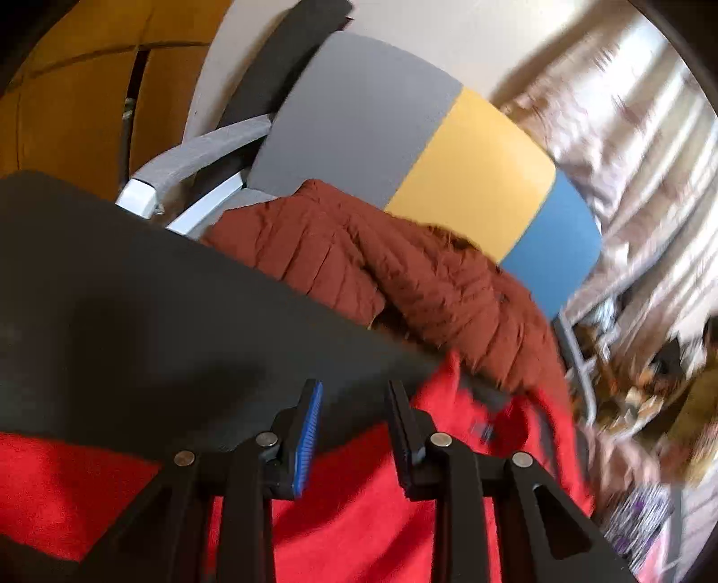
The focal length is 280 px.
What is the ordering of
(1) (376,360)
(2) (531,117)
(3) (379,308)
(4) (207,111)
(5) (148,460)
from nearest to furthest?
(5) (148,460), (1) (376,360), (3) (379,308), (2) (531,117), (4) (207,111)

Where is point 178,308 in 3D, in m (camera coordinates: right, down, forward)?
(-0.140, -0.003, 0.192)

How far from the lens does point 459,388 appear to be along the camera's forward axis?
301 mm

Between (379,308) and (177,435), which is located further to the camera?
(379,308)

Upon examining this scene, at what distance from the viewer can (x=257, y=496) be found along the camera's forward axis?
0.05 metres

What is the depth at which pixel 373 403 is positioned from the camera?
23.2 centimetres

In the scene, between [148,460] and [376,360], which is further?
[376,360]

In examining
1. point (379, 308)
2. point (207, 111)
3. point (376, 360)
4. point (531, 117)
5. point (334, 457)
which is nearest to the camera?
point (334, 457)

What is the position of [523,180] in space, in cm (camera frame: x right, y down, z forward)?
(47.4, -36.6, 59.8)

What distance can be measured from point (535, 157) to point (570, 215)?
0.759 ft

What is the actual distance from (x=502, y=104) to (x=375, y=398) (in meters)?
0.96

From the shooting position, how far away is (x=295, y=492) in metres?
0.06

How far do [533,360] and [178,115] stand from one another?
134.5cm

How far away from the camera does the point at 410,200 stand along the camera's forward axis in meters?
0.66

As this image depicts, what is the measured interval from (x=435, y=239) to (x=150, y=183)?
0.53 m

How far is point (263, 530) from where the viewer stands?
44mm

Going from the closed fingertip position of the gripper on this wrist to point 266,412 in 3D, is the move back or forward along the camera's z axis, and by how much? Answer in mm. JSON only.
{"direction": "forward", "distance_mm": 53}

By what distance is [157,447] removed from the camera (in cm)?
12.8

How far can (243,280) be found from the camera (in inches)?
9.51

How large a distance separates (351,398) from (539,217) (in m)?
0.78

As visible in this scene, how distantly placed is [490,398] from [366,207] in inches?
15.82

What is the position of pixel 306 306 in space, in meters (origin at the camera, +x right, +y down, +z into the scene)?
(-0.044, -0.006, 0.260)

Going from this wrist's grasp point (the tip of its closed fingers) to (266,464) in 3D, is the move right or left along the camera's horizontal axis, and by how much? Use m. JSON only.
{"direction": "left", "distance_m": 0.024}

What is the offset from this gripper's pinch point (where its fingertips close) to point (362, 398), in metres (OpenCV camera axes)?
(0.009, 0.039, 0.100)

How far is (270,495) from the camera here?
6.2cm

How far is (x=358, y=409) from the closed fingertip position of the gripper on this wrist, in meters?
0.10
